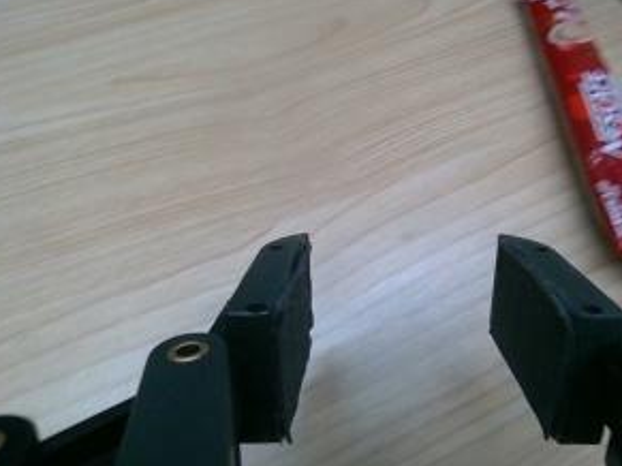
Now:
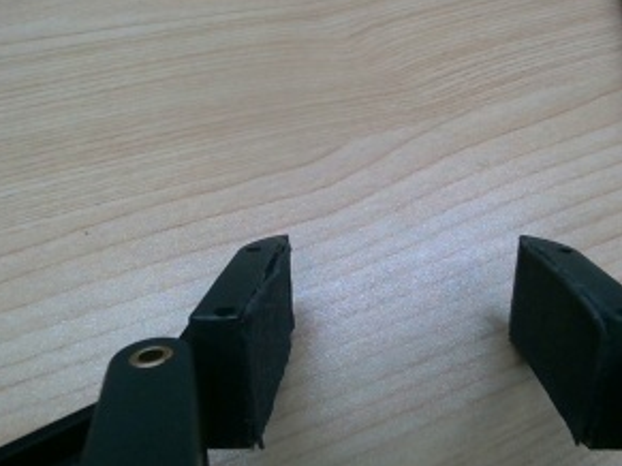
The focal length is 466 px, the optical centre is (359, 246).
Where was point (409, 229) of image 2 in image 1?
[336, 310]
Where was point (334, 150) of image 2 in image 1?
[264, 233]
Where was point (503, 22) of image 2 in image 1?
[424, 88]
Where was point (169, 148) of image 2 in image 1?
[105, 243]
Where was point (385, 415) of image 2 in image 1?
out of view
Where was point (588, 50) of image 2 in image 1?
[505, 111]
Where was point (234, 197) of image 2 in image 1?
[167, 290]
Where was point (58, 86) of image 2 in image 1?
out of view
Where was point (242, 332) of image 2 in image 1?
on the gripper
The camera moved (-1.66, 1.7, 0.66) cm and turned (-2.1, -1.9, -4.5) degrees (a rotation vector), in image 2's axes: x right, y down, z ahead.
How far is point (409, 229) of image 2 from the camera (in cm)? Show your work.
Same point in image 1: (336, 310)
Lens distortion: small
Without the rotation = (336, 310) rotated by (2.1, 1.9, 4.5) degrees = (347, 291)
Parallax in x = 347 - 409 = -62 px
Pixels from centre = 347 - 359 = -12 px
Depth = (focal length * move right - pixels from centre * move ahead) / parallax = (466 * (-1.66) - (-12) * 0.66) / (-62) = (-773.56 - (-7.92)) / (-62) = -765.64 / (-62) = 12.3 cm
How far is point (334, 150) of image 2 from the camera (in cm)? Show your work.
Same point in image 1: (264, 233)
Lens distortion: small
Without the rotation = (264, 233) rotated by (2.1, 1.9, 4.5) degrees = (282, 209)
Parallax in y = 209 - 150 = 59 px
Pixels from centre = 209 - 246 = -37 px
Depth = (focal length * move down - pixels from centre * move ahead) / parallax = (466 * 1.7 - (-37) * 0.66) / 59 = (792.2 - (-24.42)) / 59 = 816.62 / 59 = 13.8 cm
